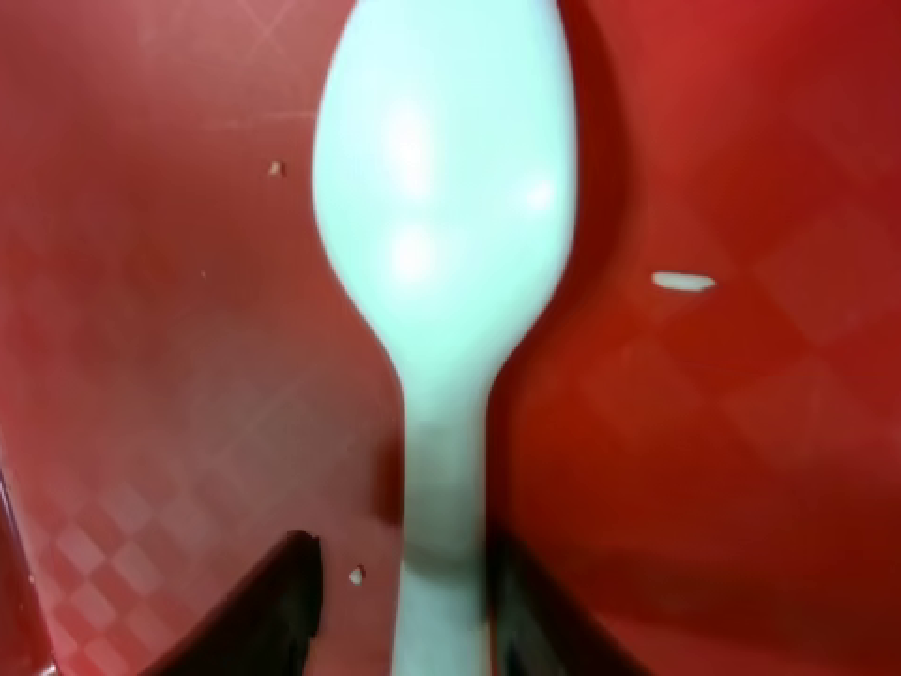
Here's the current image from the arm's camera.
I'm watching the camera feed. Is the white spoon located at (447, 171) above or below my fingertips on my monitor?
above
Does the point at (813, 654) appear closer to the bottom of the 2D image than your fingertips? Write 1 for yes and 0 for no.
1
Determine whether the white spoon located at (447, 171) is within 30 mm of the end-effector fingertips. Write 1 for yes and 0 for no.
0
